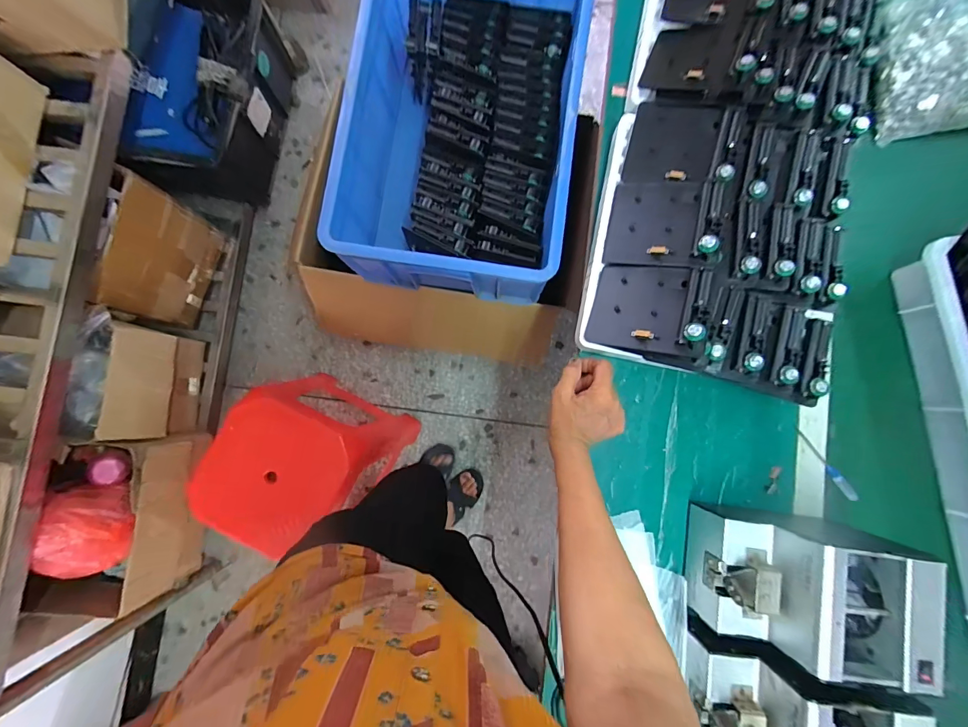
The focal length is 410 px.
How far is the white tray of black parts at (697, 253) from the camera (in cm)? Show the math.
Endpoints: (743, 108), (695, 371)
True size ≈ 33.2 cm
Size in the image = √((743 − 695)² + (371 − 108)²) = 267 px
Depth = focal length × true size ÷ size in the image = 410 × 33.2 ÷ 267 = 51.0 cm
